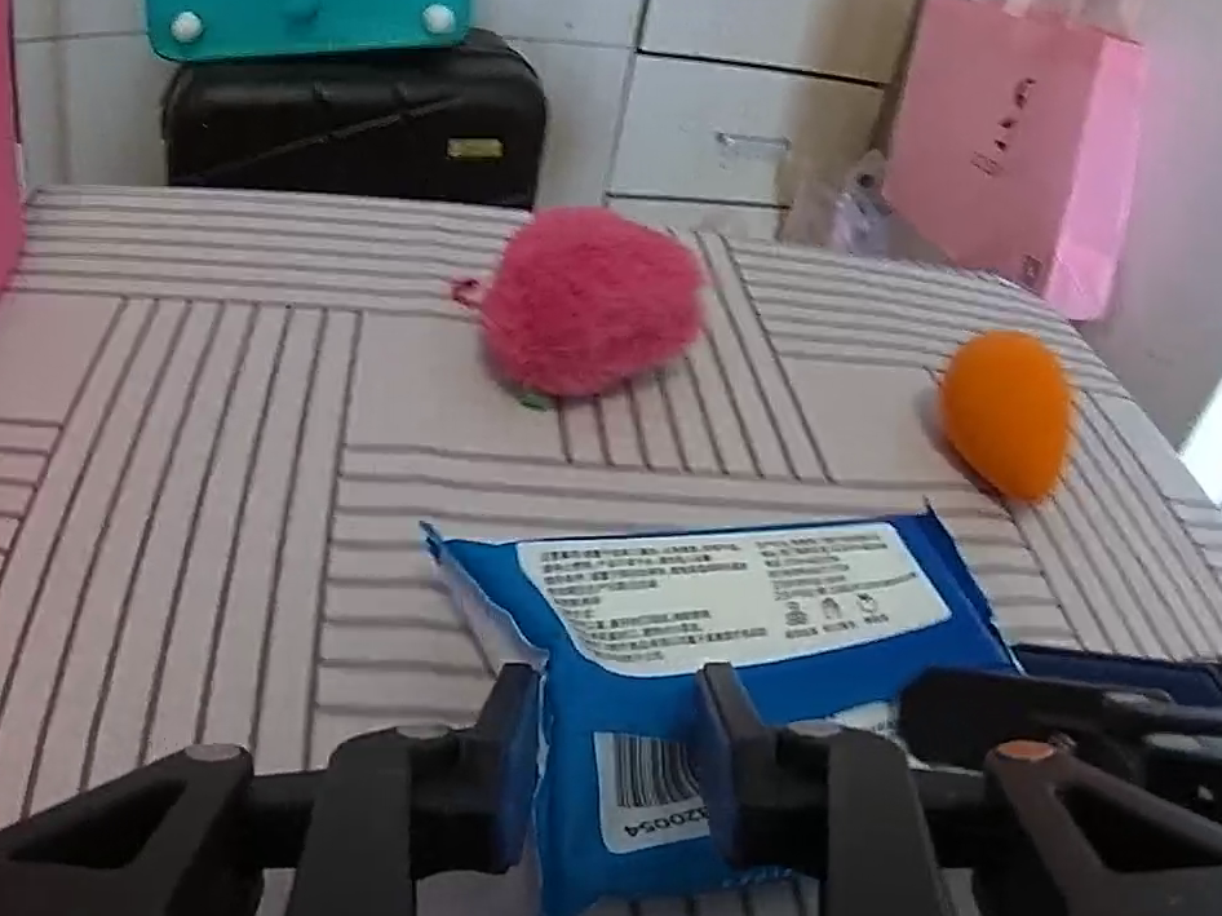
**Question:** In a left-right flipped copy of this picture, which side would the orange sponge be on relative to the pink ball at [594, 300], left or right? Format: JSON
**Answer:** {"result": "left"}

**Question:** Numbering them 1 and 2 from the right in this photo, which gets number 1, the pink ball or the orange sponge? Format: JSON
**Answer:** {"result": "the orange sponge"}

